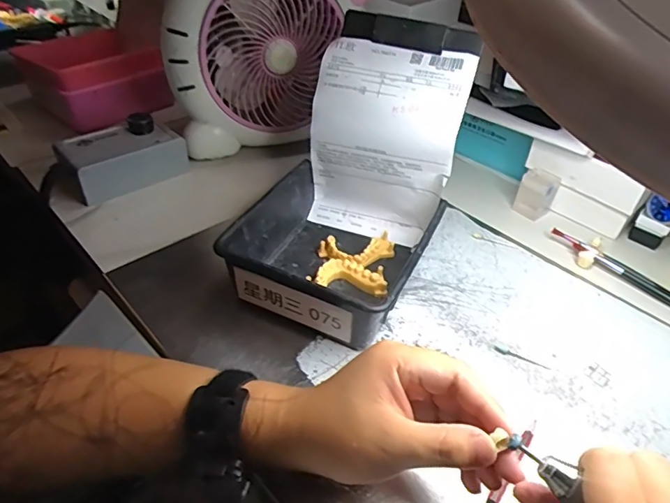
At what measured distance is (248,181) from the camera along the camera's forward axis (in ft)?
2.234

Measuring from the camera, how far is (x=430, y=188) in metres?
0.492

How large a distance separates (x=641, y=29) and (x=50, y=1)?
1.328m

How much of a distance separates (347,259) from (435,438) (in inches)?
9.51

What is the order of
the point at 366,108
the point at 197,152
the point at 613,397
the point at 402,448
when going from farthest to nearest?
the point at 197,152
the point at 366,108
the point at 613,397
the point at 402,448

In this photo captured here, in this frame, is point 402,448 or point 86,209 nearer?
point 402,448

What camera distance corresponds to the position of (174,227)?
64.0cm

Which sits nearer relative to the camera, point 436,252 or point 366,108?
point 366,108

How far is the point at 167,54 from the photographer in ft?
1.862

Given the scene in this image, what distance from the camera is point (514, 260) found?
52.8cm

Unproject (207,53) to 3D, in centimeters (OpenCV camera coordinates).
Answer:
(-15.1, -23.4, 57.8)

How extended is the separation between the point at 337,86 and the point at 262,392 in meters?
0.315

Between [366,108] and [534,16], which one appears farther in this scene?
[366,108]

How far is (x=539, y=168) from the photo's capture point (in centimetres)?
59.7

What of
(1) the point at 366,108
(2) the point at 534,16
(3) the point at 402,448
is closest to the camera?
(2) the point at 534,16

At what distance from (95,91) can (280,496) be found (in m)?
0.570

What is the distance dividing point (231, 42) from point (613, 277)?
0.511 meters

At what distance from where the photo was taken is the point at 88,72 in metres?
0.629

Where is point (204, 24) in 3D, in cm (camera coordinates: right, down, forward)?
(-15.0, -26.2, 56.2)

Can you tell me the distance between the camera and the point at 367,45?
0.485 m

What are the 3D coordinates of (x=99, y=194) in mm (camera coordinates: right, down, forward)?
(-272, -66, 564)

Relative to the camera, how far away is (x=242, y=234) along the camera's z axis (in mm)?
448

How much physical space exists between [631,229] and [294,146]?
438 mm
